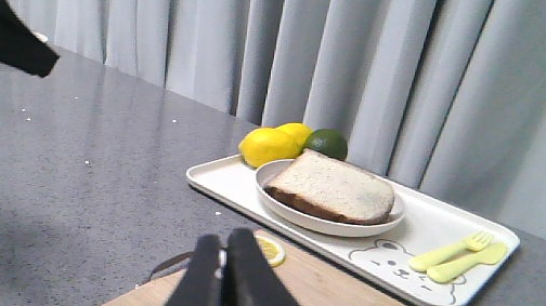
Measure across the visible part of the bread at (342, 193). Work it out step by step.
Physical size ≈ 13.6 cm
Opposite edges: (281, 171), (389, 211)
Size in the image = √((389 - 281)² + (211 - 171)²) = 115 px
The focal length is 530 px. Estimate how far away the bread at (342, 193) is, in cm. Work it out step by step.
Distance from the camera = focal length × physical size / size in the image = 530 × 13.6 / 115 = 62.7 cm
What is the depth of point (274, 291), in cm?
8.6
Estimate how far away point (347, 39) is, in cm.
89.1
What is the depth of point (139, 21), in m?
1.206
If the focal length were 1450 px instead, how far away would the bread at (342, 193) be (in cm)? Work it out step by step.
Distance from the camera = focal length × physical size / size in the image = 1450 × 13.6 / 115 = 171.5 cm
